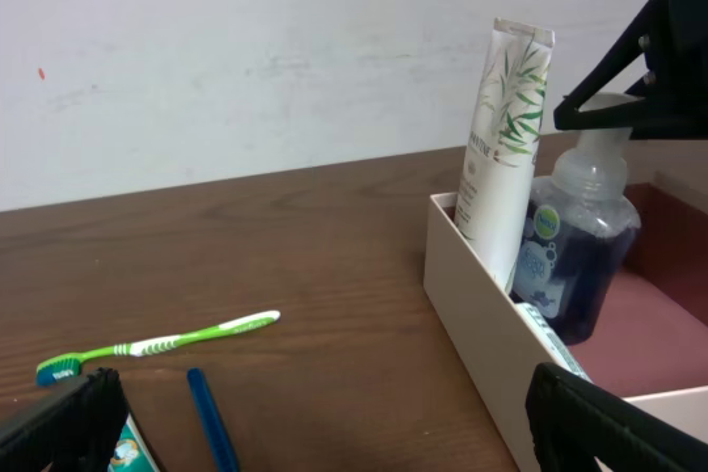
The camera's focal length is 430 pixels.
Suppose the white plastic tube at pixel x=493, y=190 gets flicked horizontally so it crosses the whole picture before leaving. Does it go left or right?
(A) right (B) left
B

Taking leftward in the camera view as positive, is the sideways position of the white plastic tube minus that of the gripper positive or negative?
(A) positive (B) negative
B

